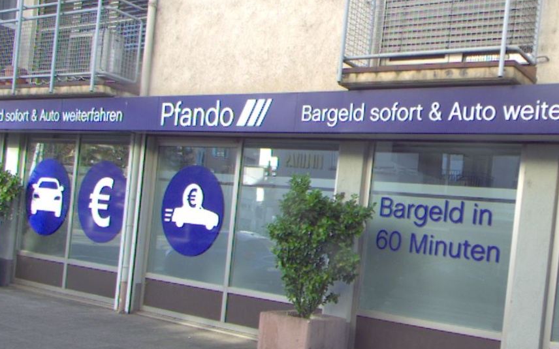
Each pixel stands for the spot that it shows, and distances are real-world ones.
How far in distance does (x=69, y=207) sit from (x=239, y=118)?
14.3 ft

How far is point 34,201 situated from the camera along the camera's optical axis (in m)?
11.6

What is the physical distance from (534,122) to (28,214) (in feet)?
29.2

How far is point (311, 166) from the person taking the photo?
36.5 ft

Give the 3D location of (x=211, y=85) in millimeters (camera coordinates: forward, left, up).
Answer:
(9141, 843, 1109)

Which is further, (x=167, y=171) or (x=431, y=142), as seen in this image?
(x=167, y=171)

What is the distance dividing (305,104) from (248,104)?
85 centimetres

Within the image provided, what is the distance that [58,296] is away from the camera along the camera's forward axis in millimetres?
10865

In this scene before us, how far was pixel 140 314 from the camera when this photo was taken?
9492 millimetres

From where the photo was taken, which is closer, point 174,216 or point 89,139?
point 174,216

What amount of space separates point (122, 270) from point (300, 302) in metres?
3.74

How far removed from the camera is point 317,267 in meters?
6.88

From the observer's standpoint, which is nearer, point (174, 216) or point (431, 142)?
point (431, 142)

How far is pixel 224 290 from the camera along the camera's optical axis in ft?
28.1

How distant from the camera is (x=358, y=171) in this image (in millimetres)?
7354

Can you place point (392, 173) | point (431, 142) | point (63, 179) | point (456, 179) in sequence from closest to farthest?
point (431, 142) < point (392, 173) < point (456, 179) < point (63, 179)

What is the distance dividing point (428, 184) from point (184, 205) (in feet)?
11.0

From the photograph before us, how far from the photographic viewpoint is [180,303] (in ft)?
29.7

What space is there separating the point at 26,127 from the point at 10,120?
420 millimetres

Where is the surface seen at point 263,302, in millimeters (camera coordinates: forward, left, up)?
(8126, 192, -1527)

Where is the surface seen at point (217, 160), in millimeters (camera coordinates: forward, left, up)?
(12259, 1065, 214)

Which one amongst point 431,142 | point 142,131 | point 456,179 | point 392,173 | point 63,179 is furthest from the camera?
point 63,179

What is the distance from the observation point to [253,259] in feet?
27.7
